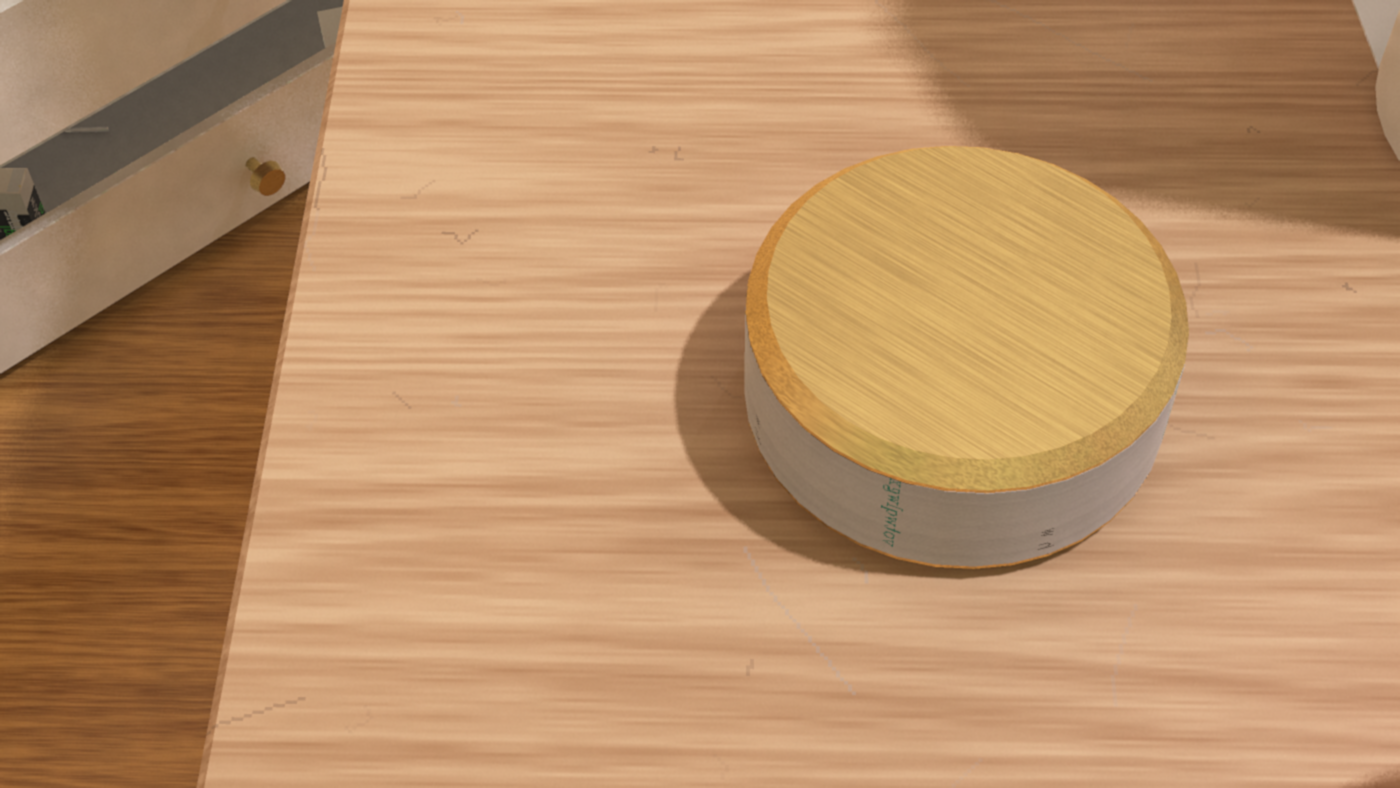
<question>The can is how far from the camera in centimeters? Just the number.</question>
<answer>37.6</answer>
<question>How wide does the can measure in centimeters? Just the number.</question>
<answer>8.2</answer>
